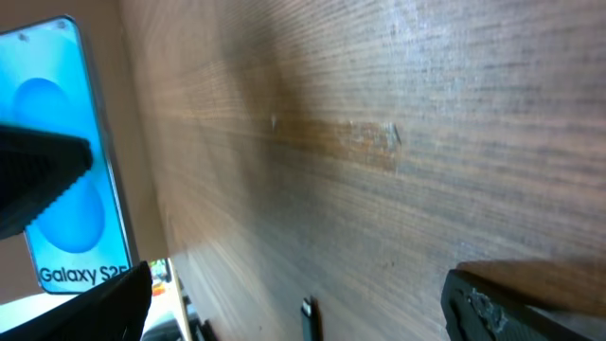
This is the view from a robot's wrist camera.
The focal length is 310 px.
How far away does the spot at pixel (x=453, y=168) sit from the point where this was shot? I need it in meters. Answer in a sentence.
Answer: Judging by eye, the spot at pixel (x=453, y=168) is 0.087 m from the camera.
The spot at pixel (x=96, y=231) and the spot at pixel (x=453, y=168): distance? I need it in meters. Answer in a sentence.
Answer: The straight-line distance between the spot at pixel (x=96, y=231) and the spot at pixel (x=453, y=168) is 0.169 m.
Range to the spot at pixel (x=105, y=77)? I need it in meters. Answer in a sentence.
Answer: The camera is separated from the spot at pixel (x=105, y=77) by 0.711 m.
